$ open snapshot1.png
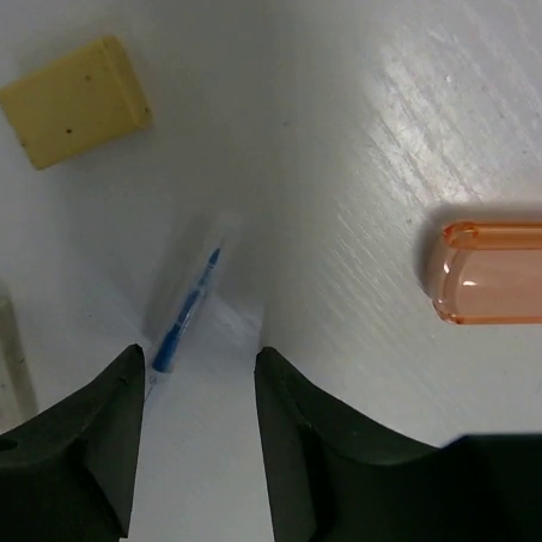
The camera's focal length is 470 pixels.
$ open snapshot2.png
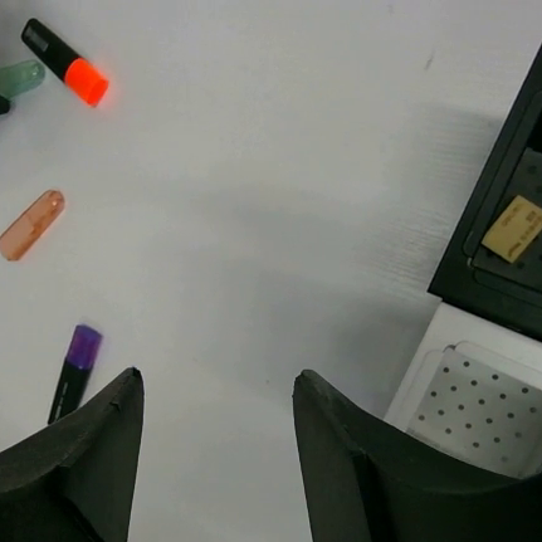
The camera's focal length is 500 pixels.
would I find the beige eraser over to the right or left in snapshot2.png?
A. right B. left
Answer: A
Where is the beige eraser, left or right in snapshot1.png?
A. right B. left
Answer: B
